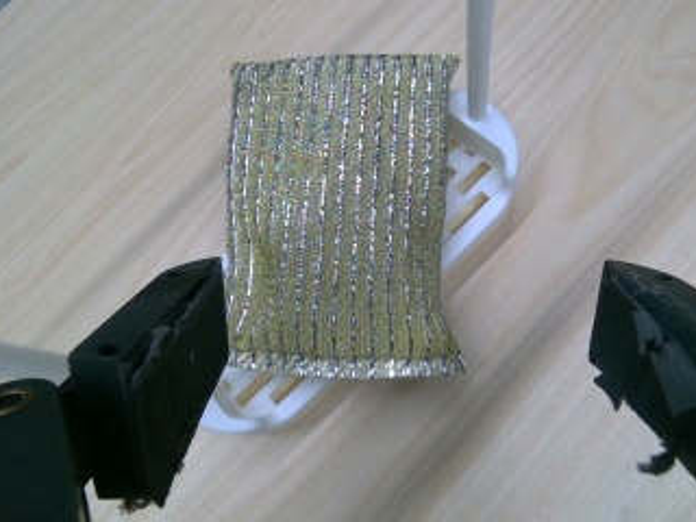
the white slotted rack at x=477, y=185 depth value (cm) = 19.3
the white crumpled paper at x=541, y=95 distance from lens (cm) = no white crumpled paper in this image
